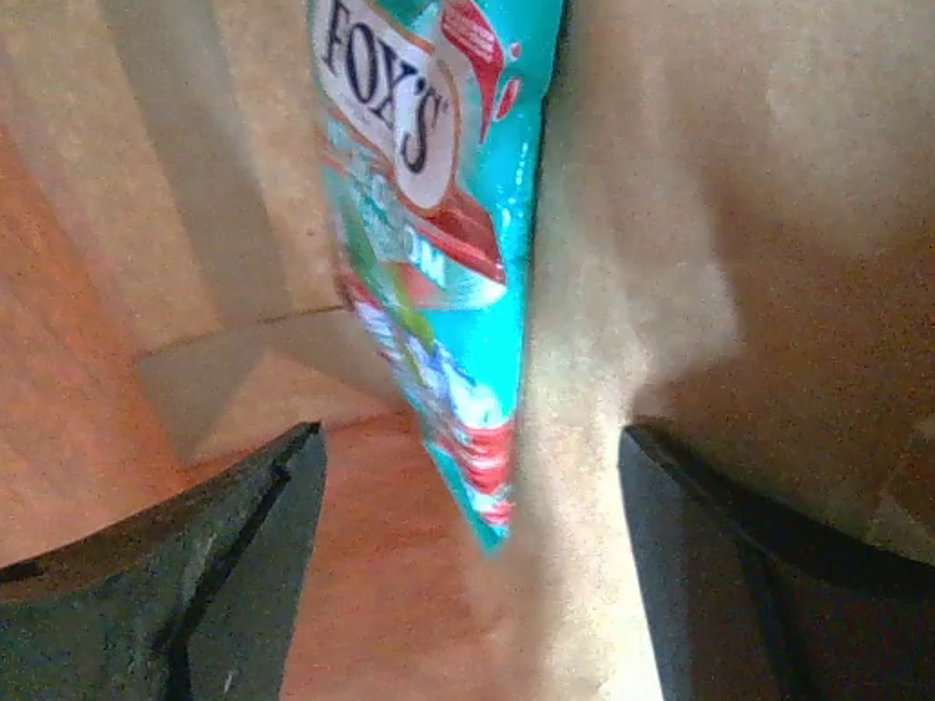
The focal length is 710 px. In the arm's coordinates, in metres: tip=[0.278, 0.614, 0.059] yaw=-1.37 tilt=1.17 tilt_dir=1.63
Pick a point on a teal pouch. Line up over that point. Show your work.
Teal pouch: at (435, 11)
Going straight down, the gripper lands at: (599, 404)
Gap right in the image ≈ -0.050 m
Gap up in the image ≈ 0.070 m
Image right, in the arm's axes = (cos(yaw), sin(yaw)) = (cos(-1.37), sin(-1.37)) = (0.199, -0.980)
Image up, in the arm's axes = (-sin(yaw), cos(yaw)) = (0.980, 0.199)
Move = gap right × image right + gap up × image up = -0.050 × (0.199, -0.980) + 0.070 × (0.980, 0.199) = (0.059, 0.063) m
Goal = tip + move = (0.278, 0.614) + (0.059, 0.063) = (0.337, 0.677) m
Length of the move = √(0.059² + 0.063²) = 0.086 m
Already lined up (within 0.02 m)? 0.086 ≥ 0.02, so no
